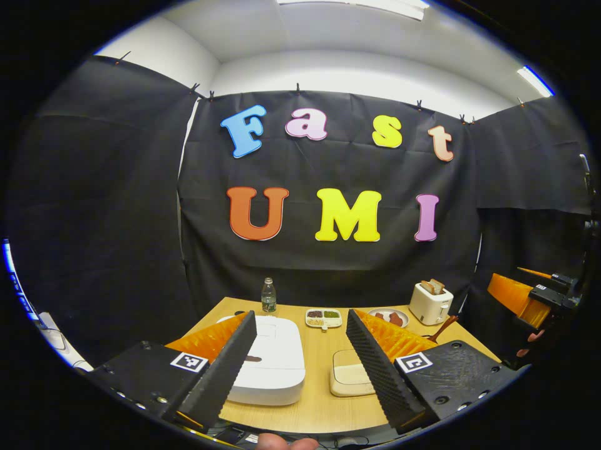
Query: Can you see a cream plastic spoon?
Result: No
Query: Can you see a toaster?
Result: Yes
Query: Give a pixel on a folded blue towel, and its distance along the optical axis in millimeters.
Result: This photo doesn't show any folded blue towel.
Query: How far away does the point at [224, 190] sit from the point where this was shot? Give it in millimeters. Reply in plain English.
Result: It's roughly 982 millimetres from the lens.
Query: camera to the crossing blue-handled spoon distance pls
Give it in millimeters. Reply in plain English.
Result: I can't spot any crossing blue-handled spoon.
